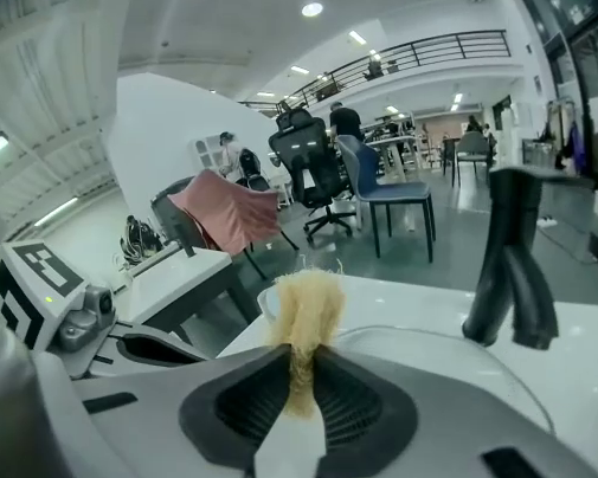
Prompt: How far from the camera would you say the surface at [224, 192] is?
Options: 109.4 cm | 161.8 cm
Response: 109.4 cm

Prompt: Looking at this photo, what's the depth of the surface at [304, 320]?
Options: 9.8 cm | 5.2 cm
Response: 9.8 cm

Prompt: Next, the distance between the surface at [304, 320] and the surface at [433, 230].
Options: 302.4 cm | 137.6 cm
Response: 137.6 cm

